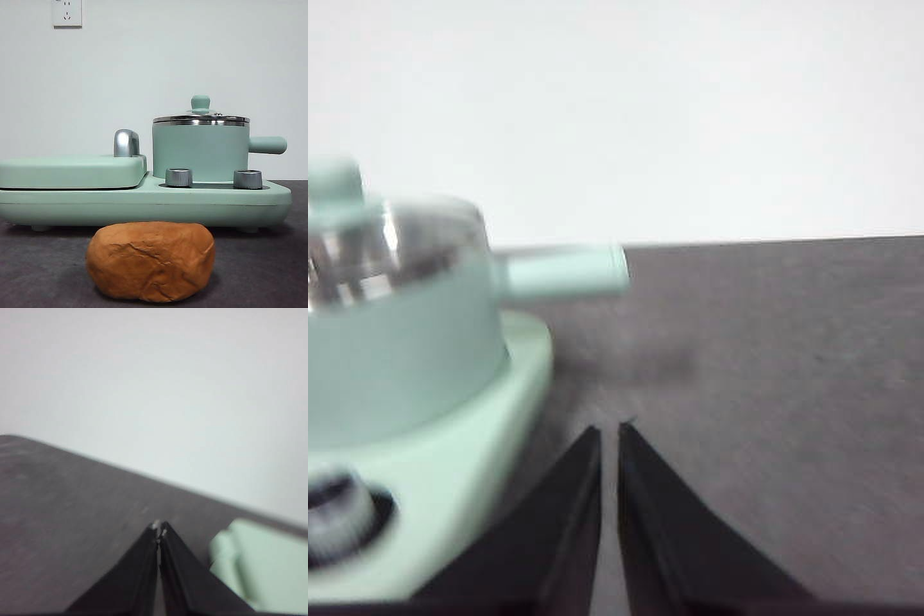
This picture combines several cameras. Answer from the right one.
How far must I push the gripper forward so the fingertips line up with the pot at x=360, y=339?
0.155m
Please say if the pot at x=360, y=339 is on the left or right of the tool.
left
